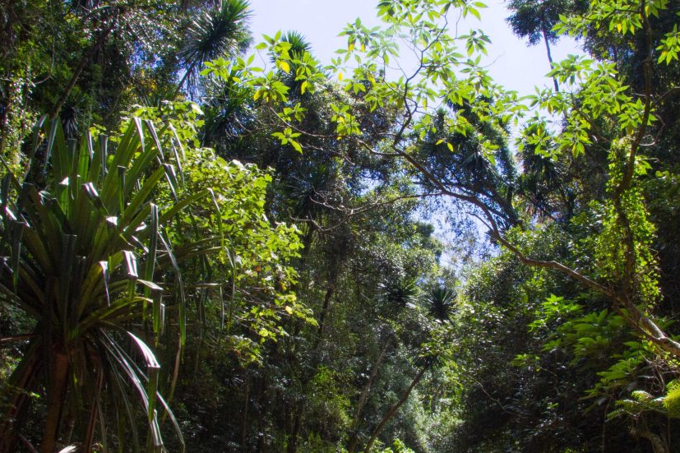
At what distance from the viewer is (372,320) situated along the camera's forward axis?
19.0 m

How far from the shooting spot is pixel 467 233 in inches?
953

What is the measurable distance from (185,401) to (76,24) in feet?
23.4

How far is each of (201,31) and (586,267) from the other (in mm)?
10820

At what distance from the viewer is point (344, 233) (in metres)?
17.1

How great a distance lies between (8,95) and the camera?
29.1 ft

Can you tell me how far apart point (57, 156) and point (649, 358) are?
664 centimetres

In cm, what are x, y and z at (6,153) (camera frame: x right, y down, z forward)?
(-371, -81, 812)

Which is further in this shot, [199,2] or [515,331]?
[199,2]

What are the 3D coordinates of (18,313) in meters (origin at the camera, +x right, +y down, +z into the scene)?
(-4.15, 1.14, 9.33)

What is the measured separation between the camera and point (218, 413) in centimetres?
1533

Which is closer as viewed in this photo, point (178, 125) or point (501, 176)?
point (178, 125)

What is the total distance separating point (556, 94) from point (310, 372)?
1150 centimetres

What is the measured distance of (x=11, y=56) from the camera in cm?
860

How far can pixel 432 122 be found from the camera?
261 inches

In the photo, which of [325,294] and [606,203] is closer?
[606,203]

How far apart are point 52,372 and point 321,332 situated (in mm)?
11178

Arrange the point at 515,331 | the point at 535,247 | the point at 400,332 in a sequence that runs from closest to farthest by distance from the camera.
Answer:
the point at 515,331, the point at 535,247, the point at 400,332

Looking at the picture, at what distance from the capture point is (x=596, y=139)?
8482 millimetres

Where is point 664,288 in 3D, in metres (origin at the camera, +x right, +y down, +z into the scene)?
(4.96, 0.94, 10.26)

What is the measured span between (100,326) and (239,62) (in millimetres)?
2627

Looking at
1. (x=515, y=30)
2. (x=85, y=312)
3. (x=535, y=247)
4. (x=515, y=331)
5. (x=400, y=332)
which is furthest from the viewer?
(x=515, y=30)

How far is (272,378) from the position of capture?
14972 mm
